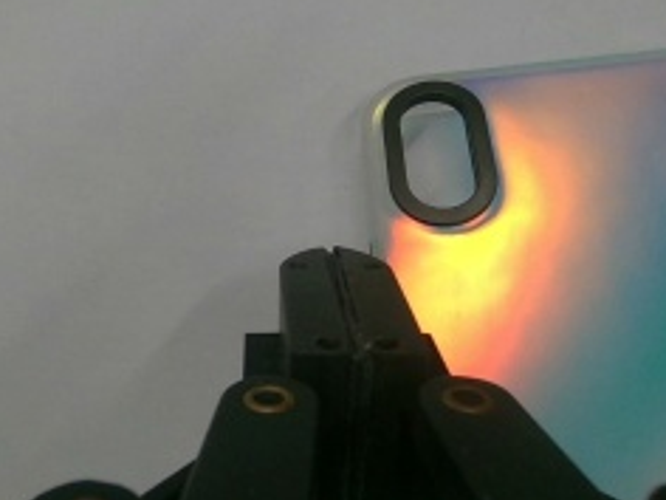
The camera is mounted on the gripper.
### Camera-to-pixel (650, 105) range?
13.4 cm

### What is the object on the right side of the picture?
It is a shiny, iridescent phone case with a camera cutout.

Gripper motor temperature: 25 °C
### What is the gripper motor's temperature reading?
The gripper motor's temperature reads 25 °C.

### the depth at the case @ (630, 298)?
11.5 cm

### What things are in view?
A black gripper and an iridescent phone case on a plain pale grey surface are in view.

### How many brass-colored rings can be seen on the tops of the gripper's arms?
Two rings.

